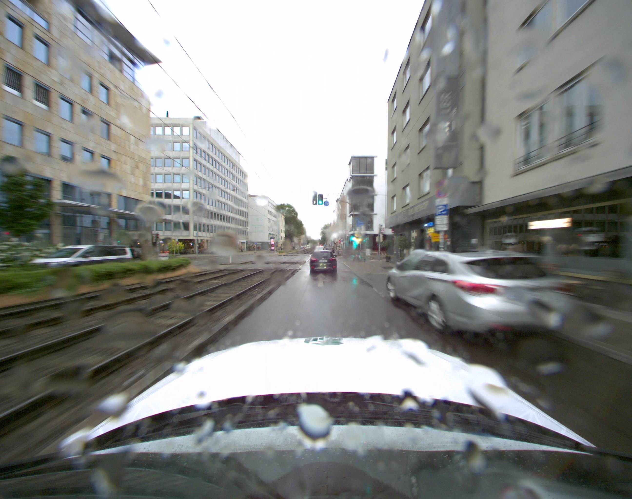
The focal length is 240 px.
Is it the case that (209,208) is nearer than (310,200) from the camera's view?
No

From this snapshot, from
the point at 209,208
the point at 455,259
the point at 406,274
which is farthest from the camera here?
the point at 209,208

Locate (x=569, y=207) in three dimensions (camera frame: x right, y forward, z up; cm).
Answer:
(651, 617, 104)

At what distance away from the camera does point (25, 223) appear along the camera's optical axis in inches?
526

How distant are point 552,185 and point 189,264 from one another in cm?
1779

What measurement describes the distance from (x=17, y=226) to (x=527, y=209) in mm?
24144

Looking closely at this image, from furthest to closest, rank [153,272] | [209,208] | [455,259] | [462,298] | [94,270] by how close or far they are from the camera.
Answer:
[209,208], [153,272], [94,270], [455,259], [462,298]

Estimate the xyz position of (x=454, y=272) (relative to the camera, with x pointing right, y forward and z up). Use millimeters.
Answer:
(2283, 4022, -403)

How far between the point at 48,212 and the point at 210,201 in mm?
46510

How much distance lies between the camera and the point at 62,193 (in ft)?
61.0

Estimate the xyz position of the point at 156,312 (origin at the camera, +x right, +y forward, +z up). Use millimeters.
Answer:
(-4241, 6128, -1662)

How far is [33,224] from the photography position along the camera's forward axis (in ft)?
44.0

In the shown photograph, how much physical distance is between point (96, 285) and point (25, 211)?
9782 mm

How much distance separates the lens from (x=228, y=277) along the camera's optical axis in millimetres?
13532

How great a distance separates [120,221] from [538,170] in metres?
32.0

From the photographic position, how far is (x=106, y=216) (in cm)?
2250

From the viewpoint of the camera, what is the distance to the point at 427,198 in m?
14.0

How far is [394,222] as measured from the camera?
21417mm

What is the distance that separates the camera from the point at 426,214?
14.0 meters

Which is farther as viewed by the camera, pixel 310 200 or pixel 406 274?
pixel 310 200

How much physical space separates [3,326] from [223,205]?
2605 inches

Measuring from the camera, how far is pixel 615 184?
491 centimetres
